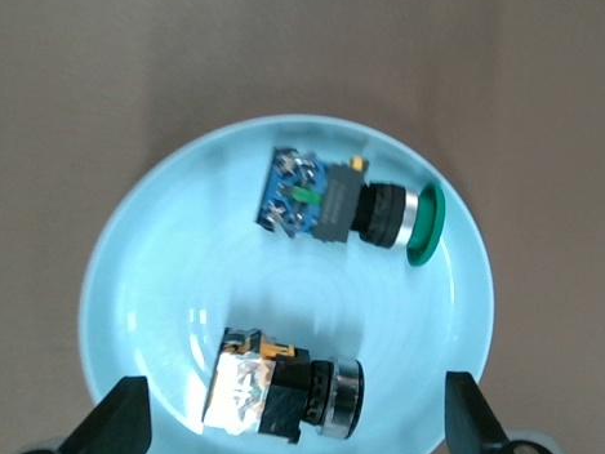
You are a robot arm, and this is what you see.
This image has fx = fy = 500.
(1) How far must the end effector travel sideways and vertically to aim directly at the light blue plate at (186, 267)?
Options: left by 5.7 centimetres; down by 2.3 centimetres | right by 5.7 centimetres; down by 2.3 centimetres | right by 5.7 centimetres; up by 2.3 centimetres | left by 5.7 centimetres; up by 2.3 centimetres
Solution: left by 5.7 centimetres; up by 2.3 centimetres
(2) Along the tool's pointing axis, how far past the tip is the light blue plate at (186, 267)?
Options: 9.9 centimetres | 6.8 centimetres
Solution: 6.8 centimetres
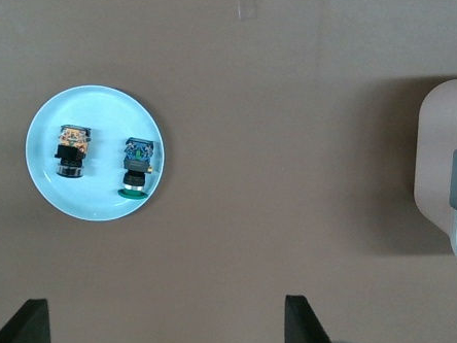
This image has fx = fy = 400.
(3) How far must the end effector travel sideways and vertically to aim directly at the light blue plate at (114, 117)?
Options: left by 9.8 centimetres; down by 7.7 centimetres | left by 9.8 centimetres; up by 7.7 centimetres | right by 9.8 centimetres; up by 7.7 centimetres | right by 9.8 centimetres; down by 7.7 centimetres
Solution: left by 9.8 centimetres; up by 7.7 centimetres
(4) Along the tool's pointing axis, how far past the tip is the light blue plate at (114, 117)?
Options: 260.6 centimetres | 137.4 centimetres | 38.2 centimetres | 72.5 centimetres
Solution: 38.2 centimetres
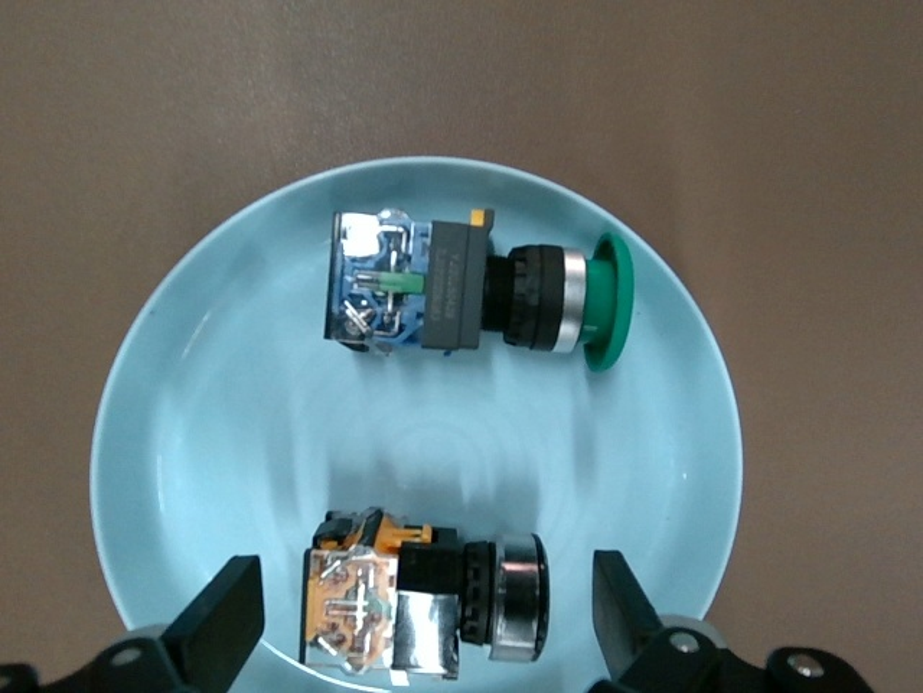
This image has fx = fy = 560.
(5) How far must the end effector travel sideways and vertically to aim directly at the light blue plate at (241, 425)?
Options: left by 5.8 centimetres; down by 4.0 centimetres | left by 5.8 centimetres; up by 4.0 centimetres | right by 5.8 centimetres; up by 4.0 centimetres | right by 5.8 centimetres; down by 4.0 centimetres
Solution: left by 5.8 centimetres; up by 4.0 centimetres
(6) Along the tool's pointing axis, how far past the tip is the light blue plate at (241, 425)?
Solution: 0.9 centimetres.
